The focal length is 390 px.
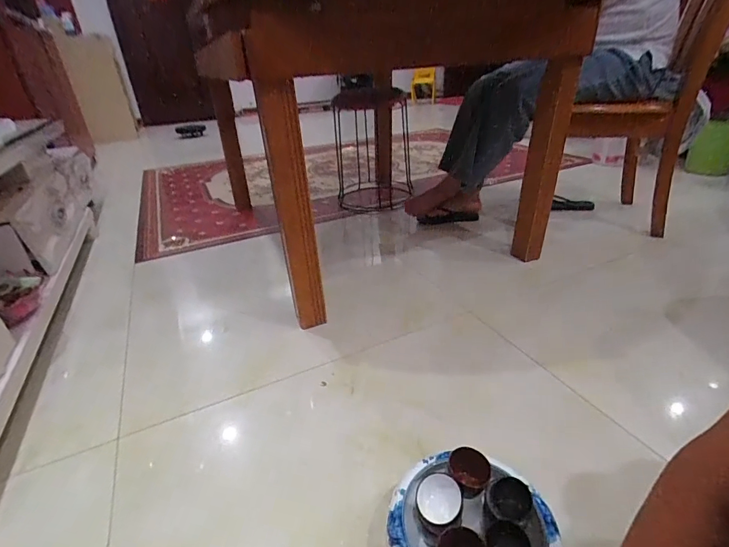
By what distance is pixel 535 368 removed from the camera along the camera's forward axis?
81.0 cm

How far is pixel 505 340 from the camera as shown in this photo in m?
0.89

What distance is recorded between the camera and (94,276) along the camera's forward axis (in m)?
1.11

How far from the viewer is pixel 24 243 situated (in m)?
0.95

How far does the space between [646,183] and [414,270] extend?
2.995 ft

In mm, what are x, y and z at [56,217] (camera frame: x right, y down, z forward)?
(-916, -167, 1155)

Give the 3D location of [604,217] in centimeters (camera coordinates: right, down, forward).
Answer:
(84.1, -19.5, 135.8)

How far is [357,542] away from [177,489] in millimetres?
290

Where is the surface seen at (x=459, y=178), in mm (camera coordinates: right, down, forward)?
(328, -327, 1339)

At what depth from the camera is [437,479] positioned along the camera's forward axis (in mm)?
502

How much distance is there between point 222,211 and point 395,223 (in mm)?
707

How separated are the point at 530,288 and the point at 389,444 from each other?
595 millimetres

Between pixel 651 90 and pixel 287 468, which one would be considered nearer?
pixel 287 468

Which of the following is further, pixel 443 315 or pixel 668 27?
pixel 668 27

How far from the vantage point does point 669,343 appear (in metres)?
0.85

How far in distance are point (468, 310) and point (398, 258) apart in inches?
12.75

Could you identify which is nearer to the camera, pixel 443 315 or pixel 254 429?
pixel 254 429

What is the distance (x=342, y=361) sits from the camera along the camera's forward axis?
2.728 ft

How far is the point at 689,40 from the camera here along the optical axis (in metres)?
1.15

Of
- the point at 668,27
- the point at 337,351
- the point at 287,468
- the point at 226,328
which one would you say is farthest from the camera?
the point at 668,27

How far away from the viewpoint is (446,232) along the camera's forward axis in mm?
1400

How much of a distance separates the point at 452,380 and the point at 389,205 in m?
0.90

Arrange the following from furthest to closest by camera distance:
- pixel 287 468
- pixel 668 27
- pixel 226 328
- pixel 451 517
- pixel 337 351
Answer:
pixel 668 27 > pixel 226 328 > pixel 337 351 > pixel 287 468 > pixel 451 517
